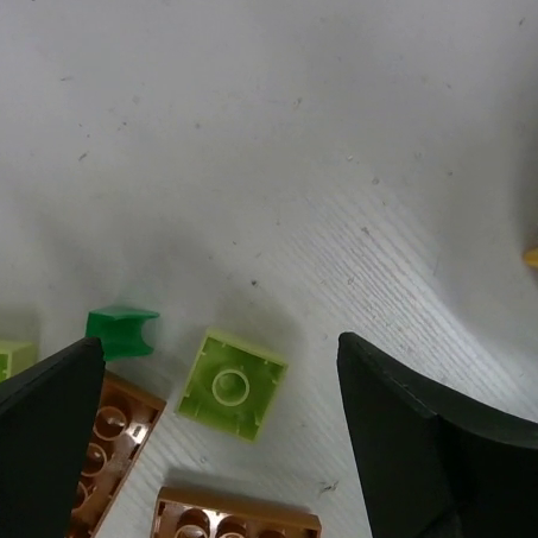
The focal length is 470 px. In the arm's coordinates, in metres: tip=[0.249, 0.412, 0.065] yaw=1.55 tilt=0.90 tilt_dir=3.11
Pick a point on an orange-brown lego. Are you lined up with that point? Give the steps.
Orange-brown lego: pixel (201, 529)
Spot straight below the gripper: (221, 339)
Gap right in the picture ≈ -0.010 m
Gap up in the picture ≈ -0.072 m
Picture right, in the arm's axes = (cos(yaw), sin(yaw)) = (cos(1.55), sin(1.55)) = (0.021, 1.000)
Picture up, in the arm's axes = (-sin(yaw), cos(yaw)) = (-1.000, 0.021)
Move = gap right × picture right + gap up × picture up = -0.010 × (0.021, 1.000) + (-0.072) × (-1.000, 0.021) = (0.072, -0.012) m
Goal = tip + move = (0.249, 0.412) + (0.072, -0.012) = (0.321, 0.400) m
Distance to move = √(0.072² + (-0.012)²) = 0.073 m
Lined up (within 0.02 m)? 0.073 ≥ 0.02, so no
